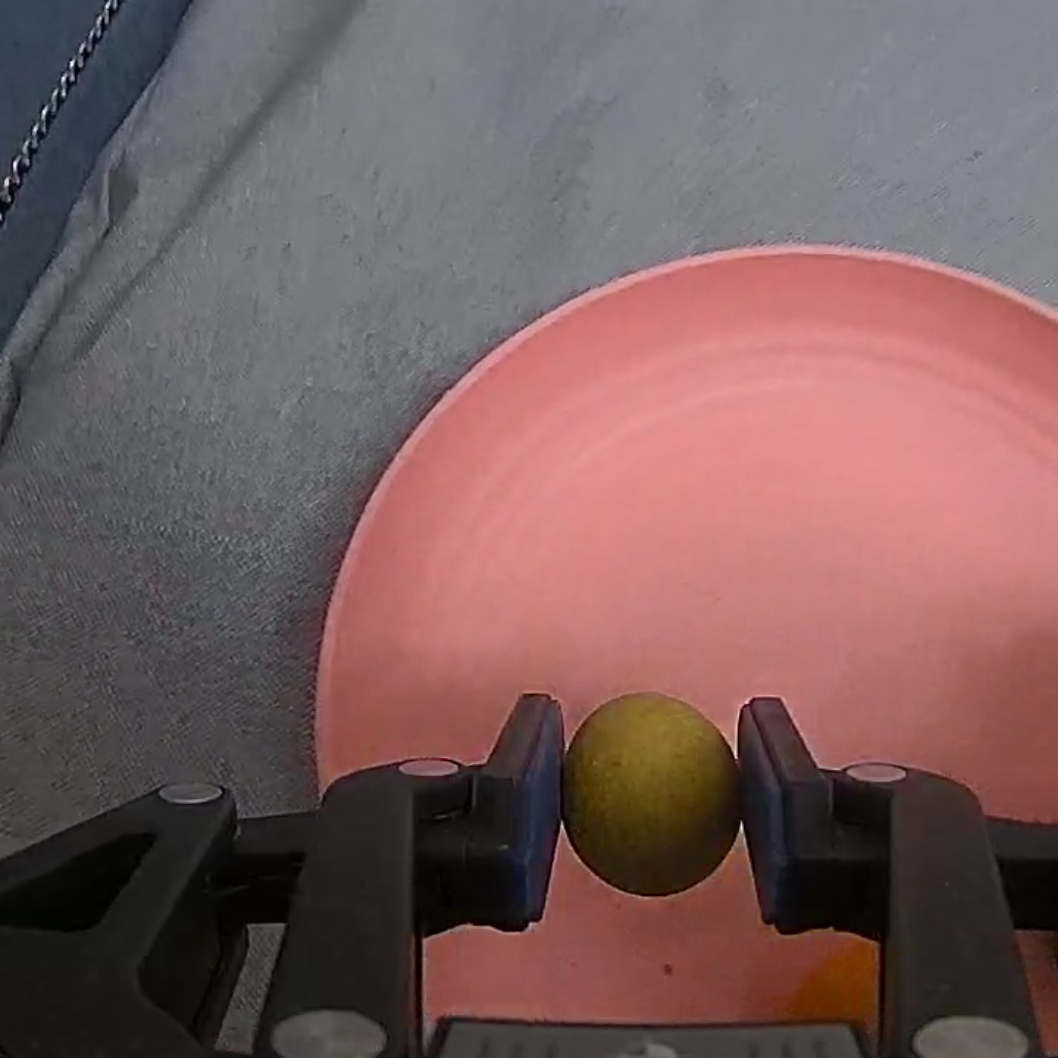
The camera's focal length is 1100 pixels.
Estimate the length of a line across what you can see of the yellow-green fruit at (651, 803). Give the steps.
Real size ≈ 2.6 cm
Edges: (651, 692), (651, 897)
Size in pixels = 897 - 692 = 205 px
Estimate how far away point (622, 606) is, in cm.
21.7
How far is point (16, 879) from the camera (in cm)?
7.4
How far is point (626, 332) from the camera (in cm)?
23.2
